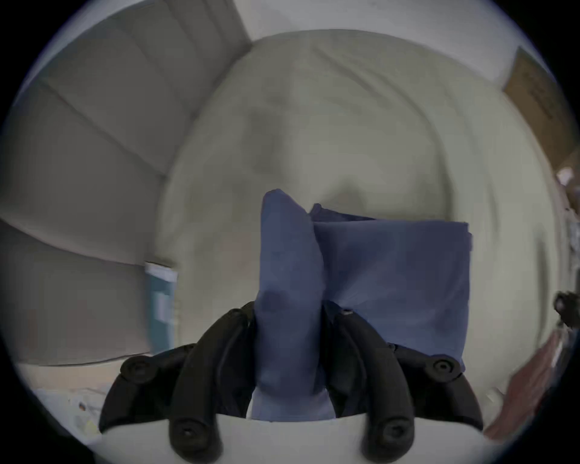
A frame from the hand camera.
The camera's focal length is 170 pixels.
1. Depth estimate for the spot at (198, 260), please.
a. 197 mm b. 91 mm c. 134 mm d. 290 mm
a.
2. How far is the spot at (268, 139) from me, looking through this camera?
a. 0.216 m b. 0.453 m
a.
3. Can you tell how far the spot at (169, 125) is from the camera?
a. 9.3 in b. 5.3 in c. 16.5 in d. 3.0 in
a.
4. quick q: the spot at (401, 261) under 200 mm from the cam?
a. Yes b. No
a.
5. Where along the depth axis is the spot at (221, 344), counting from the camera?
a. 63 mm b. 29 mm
a.
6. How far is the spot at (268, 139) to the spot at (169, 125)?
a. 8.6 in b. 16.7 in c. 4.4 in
a.
